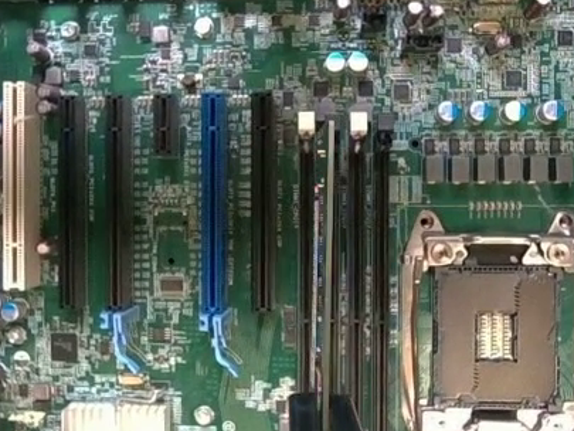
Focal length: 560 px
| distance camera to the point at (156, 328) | 0.240 m |
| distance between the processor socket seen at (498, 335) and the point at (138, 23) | 0.201 m |
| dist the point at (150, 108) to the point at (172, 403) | 0.127 m |
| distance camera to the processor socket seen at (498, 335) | 0.233 m |
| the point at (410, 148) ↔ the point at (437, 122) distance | 0.015 m |
